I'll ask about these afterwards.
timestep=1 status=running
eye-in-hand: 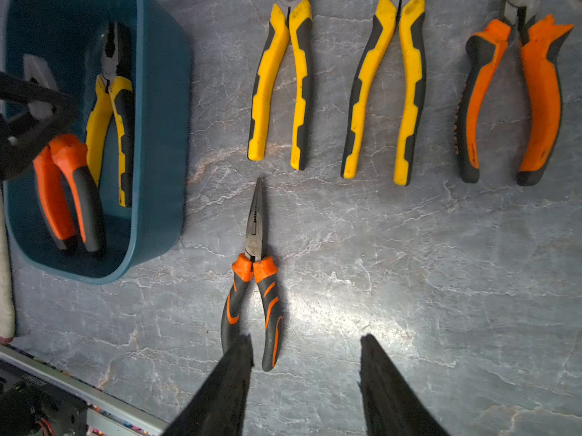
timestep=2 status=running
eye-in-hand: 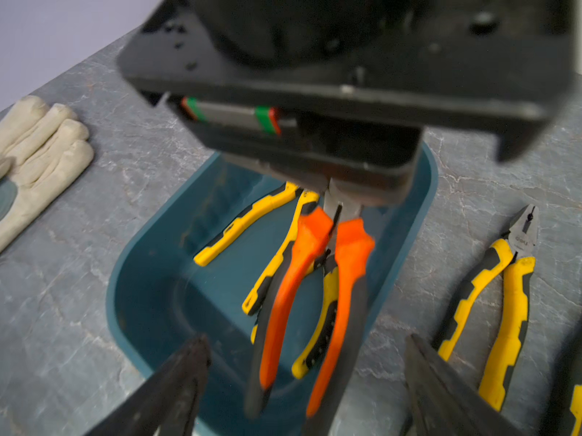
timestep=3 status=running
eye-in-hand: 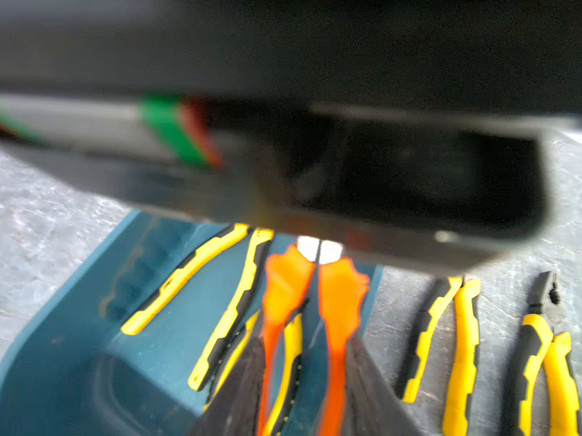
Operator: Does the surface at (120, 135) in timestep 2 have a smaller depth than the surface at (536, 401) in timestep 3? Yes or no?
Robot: No
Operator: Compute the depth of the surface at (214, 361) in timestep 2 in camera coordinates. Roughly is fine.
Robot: 8 inches
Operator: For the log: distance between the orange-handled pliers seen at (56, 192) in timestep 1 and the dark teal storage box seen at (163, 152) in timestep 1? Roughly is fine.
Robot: 4 inches
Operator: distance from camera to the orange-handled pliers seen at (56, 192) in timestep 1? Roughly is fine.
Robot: 9 inches
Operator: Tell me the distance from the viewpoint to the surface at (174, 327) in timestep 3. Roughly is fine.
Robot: 8 inches
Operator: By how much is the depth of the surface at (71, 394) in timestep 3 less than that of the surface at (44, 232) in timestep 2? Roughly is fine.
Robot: 4 inches
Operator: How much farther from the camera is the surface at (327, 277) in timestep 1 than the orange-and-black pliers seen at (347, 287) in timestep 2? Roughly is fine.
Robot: 4 inches
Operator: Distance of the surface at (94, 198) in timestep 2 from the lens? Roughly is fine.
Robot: 11 inches
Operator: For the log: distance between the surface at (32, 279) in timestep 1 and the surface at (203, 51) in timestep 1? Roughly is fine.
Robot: 15 inches
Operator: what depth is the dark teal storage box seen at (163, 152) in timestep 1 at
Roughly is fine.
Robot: 8 inches
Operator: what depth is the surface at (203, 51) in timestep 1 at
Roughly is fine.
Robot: 9 inches
